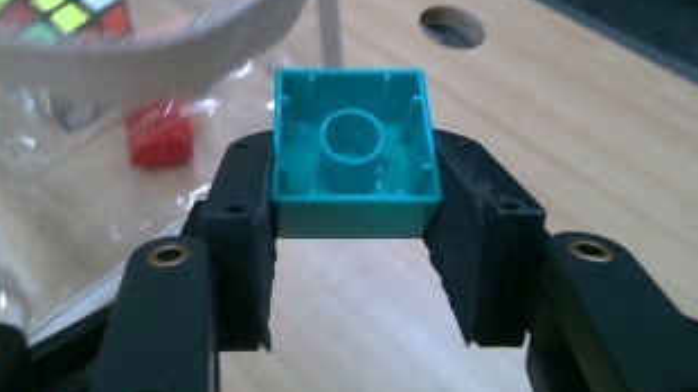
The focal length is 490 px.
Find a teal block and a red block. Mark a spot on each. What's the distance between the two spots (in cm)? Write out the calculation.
Teal block: pixel (354, 176), depth ≈ 9.0 cm
Red block: pixel (160, 134), depth ≈ 24.5 cm
Gap across the image ≈ 8.3 cm
Depth gap = 24.5 − 9.0 = 15.5 cm
Distance = √(gap across the image² + depth gap²) = √(8.3² + 15.5²) = 17.6 cm
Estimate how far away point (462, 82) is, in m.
0.33
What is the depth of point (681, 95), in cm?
35.1
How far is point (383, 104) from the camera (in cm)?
10.1
